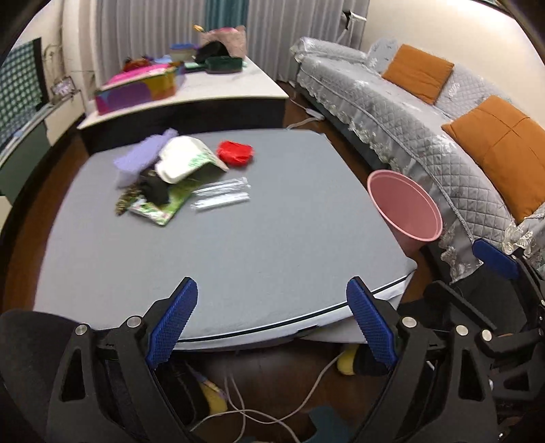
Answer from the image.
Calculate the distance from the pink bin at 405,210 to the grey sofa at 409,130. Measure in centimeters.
Roughly 34.0 centimeters in a straight line.
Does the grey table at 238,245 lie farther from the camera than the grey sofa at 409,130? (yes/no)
No
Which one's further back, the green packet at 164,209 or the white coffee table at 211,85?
The white coffee table is the farther one.
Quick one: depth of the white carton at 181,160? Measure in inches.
Somewhere near 12.4 inches.
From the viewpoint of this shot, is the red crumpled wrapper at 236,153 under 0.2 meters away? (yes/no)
No
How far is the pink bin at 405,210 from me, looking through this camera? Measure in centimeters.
57.7 centimeters or so.
